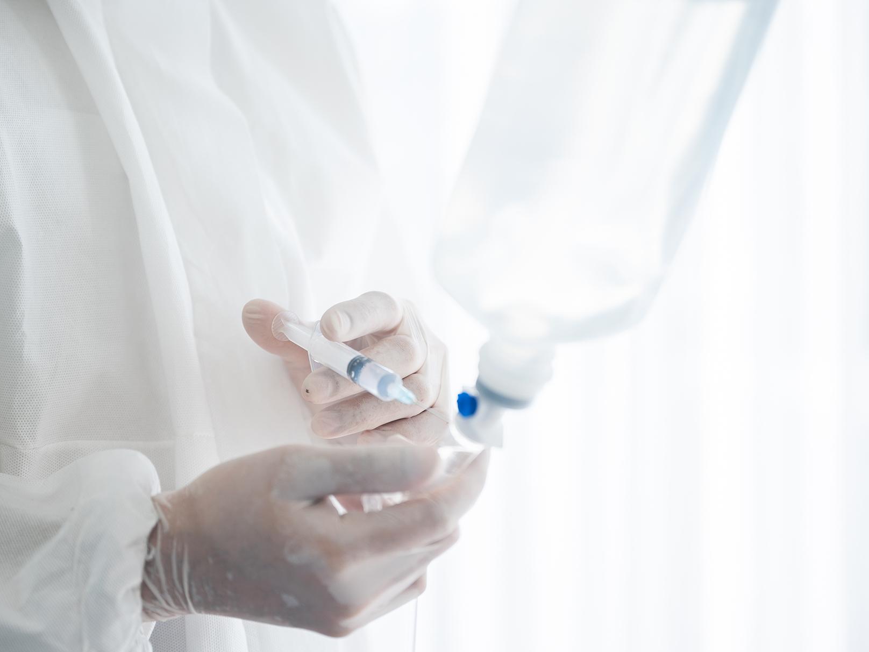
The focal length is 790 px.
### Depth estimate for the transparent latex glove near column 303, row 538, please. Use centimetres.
About 36.1 centimetres from the camera.

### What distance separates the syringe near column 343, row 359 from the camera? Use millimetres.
Around 434 millimetres.

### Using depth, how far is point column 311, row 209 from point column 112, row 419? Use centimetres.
20.5 centimetres or so.

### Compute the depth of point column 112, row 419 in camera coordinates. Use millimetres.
It's about 456 millimetres away.

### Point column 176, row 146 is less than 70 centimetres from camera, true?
Yes.

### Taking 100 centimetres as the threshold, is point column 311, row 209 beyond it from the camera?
No.

